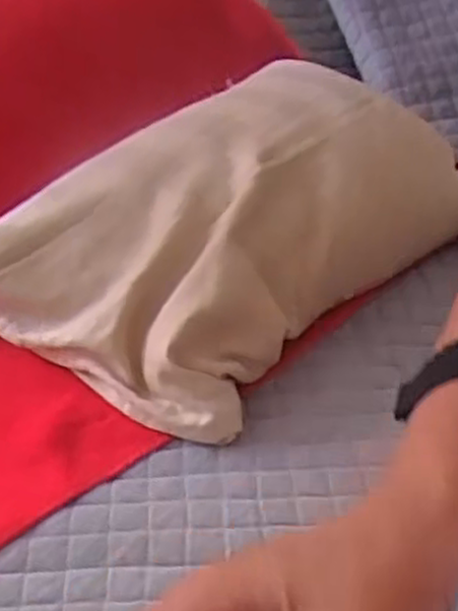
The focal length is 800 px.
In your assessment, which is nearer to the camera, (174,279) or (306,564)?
(306,564)

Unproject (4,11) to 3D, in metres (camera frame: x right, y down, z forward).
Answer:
(-0.251, -0.328, 0.910)

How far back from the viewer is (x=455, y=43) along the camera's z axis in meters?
0.851

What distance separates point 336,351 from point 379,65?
0.394 m

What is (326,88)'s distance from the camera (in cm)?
70.7

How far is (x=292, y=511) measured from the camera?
48.5cm

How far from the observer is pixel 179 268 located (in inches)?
22.07

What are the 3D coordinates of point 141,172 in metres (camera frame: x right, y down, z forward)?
(-0.069, -0.105, 0.634)

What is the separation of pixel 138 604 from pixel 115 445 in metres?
0.118

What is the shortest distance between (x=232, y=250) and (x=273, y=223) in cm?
6.1

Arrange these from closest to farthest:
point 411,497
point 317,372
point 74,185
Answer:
point 411,497
point 317,372
point 74,185

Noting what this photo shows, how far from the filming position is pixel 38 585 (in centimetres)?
44.1

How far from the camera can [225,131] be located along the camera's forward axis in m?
0.651

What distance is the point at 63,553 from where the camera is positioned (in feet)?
1.496

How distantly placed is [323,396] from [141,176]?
226mm

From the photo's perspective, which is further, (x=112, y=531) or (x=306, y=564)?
(x=112, y=531)

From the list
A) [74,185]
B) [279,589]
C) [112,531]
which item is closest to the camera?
[279,589]

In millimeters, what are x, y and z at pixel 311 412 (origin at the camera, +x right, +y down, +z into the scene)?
(57, 74, 548)

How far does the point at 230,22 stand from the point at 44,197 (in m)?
0.367

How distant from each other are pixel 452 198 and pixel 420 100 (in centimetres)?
15.2

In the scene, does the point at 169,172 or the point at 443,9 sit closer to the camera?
the point at 169,172

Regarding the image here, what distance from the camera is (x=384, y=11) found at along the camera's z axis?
2.850 feet

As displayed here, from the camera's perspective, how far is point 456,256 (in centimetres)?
67.0
